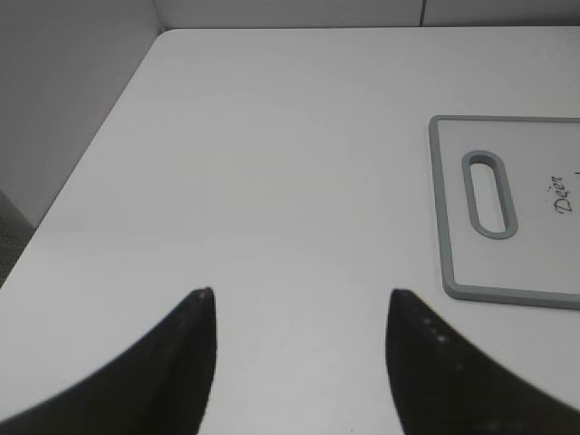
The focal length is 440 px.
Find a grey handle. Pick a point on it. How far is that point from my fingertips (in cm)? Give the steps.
Where the fingertips would meet: at (300, 323), depth ≈ 12.0 cm
Grey handle: at (486, 158), depth ≈ 45.8 cm
Ahead = object depth - fingertip depth = 45.8 - 12.0 = 33.8 cm
Right of the fingertips ≈ 19.6 cm
Down from the fingertips ≈ -7.9 cm
Straight-line distance = sqrt(ahead^2 + right^2 + down^2) = sqrt(33.8^2 + 19.6^2 + (-7.9)^2) = 39.9 cm
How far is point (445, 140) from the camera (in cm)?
48.0
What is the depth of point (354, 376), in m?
0.33
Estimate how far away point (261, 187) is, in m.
0.47
